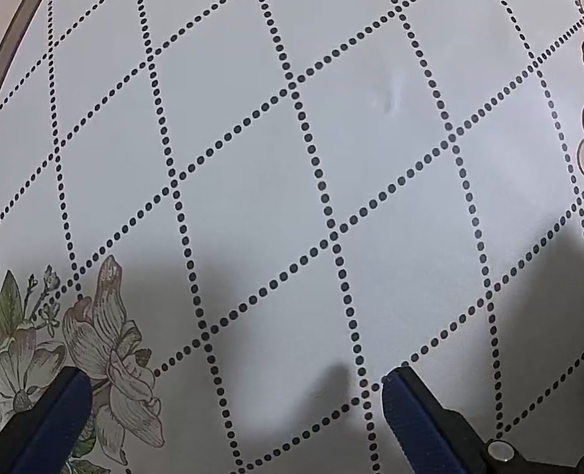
Estimate the real-world distance between the round table at column 295, row 115 and the point at column 387, row 341. Roughly is fine. Don't use digits.
=> Nine centimetres.
Let me know whether the round table at column 295, row 115 is farther from the camera than 23 centimetres.
=> No.
How far into the scene is the point at column 387, row 341, counting from the camera? Roughly is fine. Don't use digits.
=> Fourteen centimetres.
What's the distance from my viewpoint to the point at column 206, row 28? Roughly is fine. Don't use digits.
=> Fifteen centimetres.
The point at column 207, row 129 is less than 20 centimetres from camera, true?
=> Yes.
